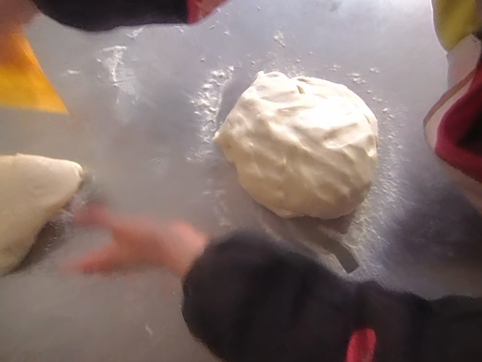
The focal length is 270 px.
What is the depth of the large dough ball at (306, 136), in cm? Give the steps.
Opposite edges: (213, 140), (377, 140)
Real span ~ 21.7 cm
Apparent span = 377 - 213 = 164 px
Distance = focal length * real span / apparent span = 270 * 21.7 / 164 = 35.7 cm
